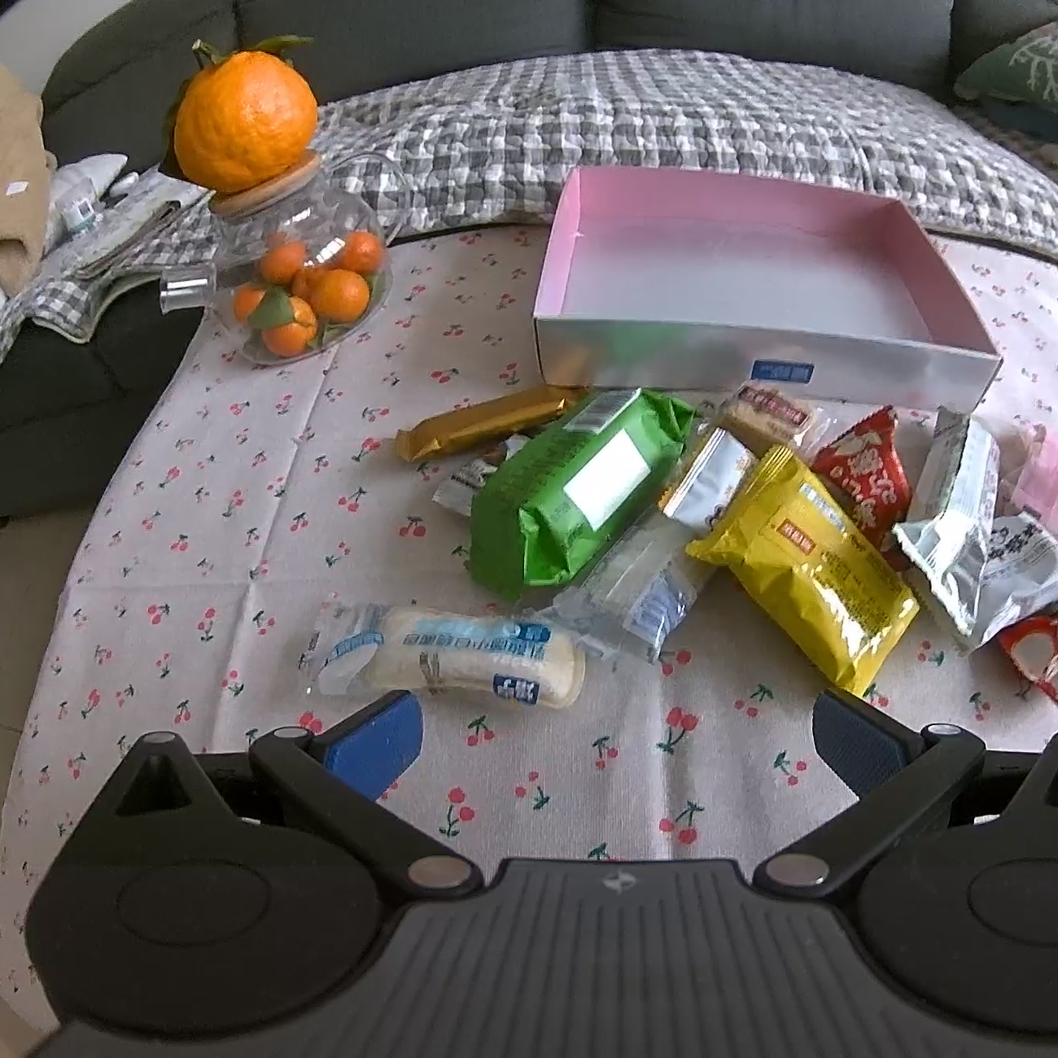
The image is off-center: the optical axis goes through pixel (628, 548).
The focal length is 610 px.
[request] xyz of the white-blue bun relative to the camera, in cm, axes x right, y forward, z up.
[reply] (-5.5, 20.6, -3.8)
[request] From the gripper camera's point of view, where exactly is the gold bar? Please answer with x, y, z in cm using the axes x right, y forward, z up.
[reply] (-6.5, 28.9, 6.3)
